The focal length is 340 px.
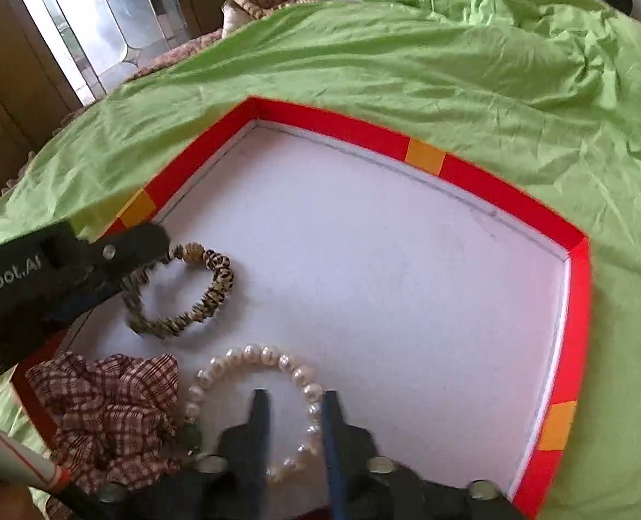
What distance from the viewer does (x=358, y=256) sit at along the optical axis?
18.2 cm

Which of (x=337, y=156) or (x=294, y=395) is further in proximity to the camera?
(x=337, y=156)

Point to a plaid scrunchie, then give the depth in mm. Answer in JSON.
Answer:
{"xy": [113, 406], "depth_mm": 111}

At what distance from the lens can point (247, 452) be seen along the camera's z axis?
7.4cm

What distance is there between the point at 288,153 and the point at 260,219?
6.3 cm

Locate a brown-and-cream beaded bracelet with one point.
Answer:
(211, 292)

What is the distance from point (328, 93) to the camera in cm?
29.4

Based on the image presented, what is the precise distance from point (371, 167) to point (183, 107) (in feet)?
0.65

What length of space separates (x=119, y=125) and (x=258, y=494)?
351 mm

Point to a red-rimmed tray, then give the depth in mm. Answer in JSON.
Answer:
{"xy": [484, 177], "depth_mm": 192}

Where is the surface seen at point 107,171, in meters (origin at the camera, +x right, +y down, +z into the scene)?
(-0.173, -0.081, 0.232)

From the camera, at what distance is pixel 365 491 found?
66 millimetres

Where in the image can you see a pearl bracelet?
[255, 355]

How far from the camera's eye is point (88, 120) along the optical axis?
30.7 cm

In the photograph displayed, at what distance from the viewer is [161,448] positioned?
118mm

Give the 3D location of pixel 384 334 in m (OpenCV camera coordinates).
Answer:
(0.031, 0.036, 0.157)

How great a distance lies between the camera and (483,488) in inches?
2.40

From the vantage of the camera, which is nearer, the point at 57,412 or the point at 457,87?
the point at 57,412

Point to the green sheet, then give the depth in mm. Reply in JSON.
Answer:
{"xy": [516, 74], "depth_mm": 287}

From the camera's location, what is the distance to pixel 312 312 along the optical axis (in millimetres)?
164

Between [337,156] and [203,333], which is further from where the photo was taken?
[337,156]

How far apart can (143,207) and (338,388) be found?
158 millimetres
